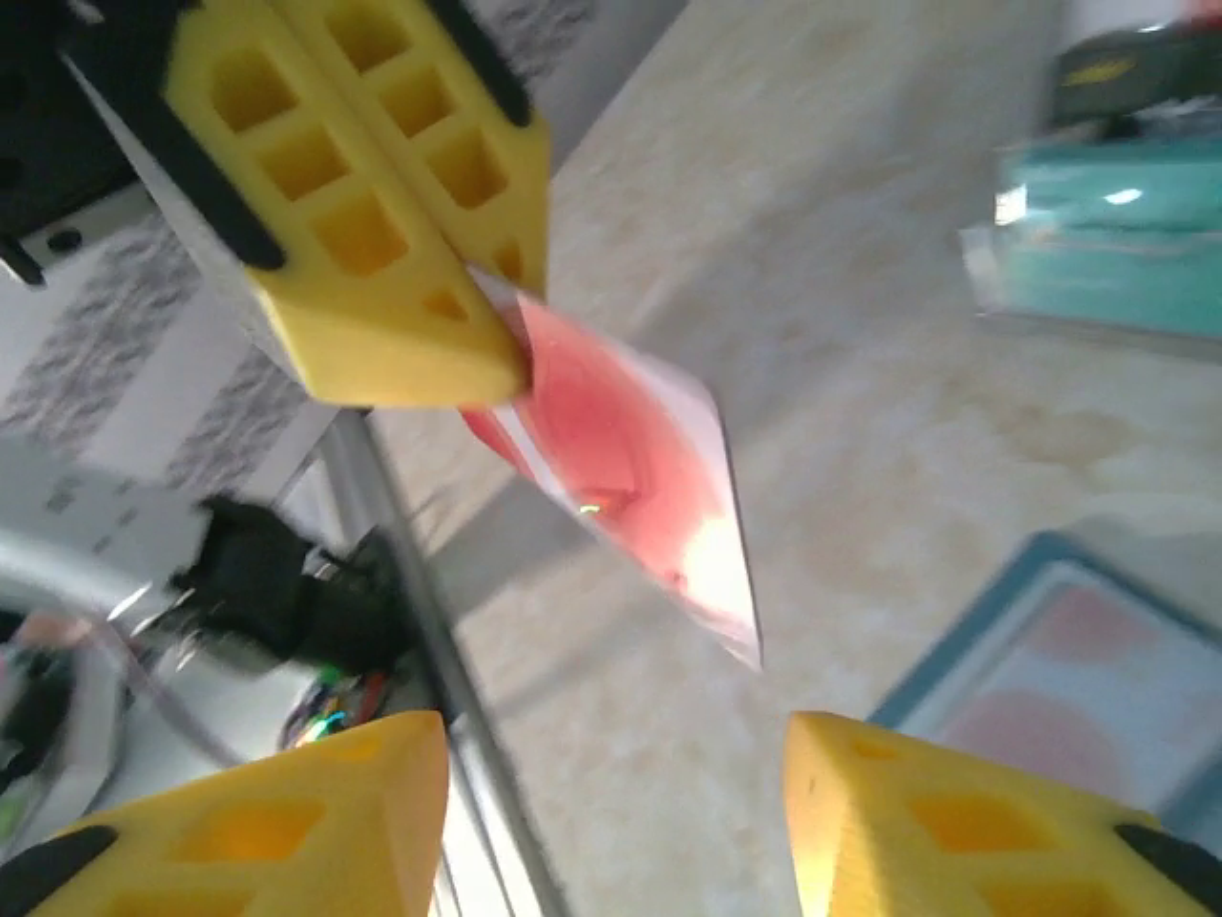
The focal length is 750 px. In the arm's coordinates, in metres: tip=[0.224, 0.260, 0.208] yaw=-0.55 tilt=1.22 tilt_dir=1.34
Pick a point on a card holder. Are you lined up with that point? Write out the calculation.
Card holder: at (1091, 669)
Going straight down, the gripper lands at: (1070, 905)
Gap right in the image ≈ 0.029 m
Gap up in the image ≈ 0.058 m
Image right, in the arm's axes = (cos(yaw), sin(yaw)) = (cos(-0.55), sin(-0.55)) = (0.853, -0.523)
Image up, in the arm's axes = (-sin(yaw), cos(yaw)) = (0.523, 0.853)
Move = gap right × image right + gap up × image up = 0.029 × (0.853, -0.523) + 0.058 × (0.523, 0.853) = (0.055, 0.034) m
New position = tip + move = (0.224, 0.260) + (0.055, 0.034) = (0.279, 0.294) m
Distance to move = √(0.055² + 0.034²) = 0.065 m
Lined up (within 0.02 m)? 0.065 ≥ 0.02, so no
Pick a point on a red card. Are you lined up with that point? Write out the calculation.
Red card: at (631, 459)
Going straight down, the gripper lands at: (1070, 905)
Gap right in the image ≈ 0.010 m (measured in the arm's xy plane; from this camera angle, the point appears left of the landing spot)
Gap up in the image ≈ 0.035 m
Image right, in the arm's axes = (cos(yaw), sin(yaw)) = (cos(-0.55), sin(-0.55)) = (0.853, -0.523)
Image up, in the arm's axes = (-sin(yaw), cos(yaw)) = (0.523, 0.853)
Move = gap right × image right + gap up × image up = 0.010 × (0.853, -0.523) + 0.035 × (0.523, 0.853) = (0.027, 0.025) m
New position = tip + move = (0.224, 0.260) + (0.027, 0.025) = (0.251, 0.285) m
Distance to move = √(0.027² + 0.025²) = 0.037 m
Lined up (within 0.02 m)? 0.037 ≥ 0.02, so no
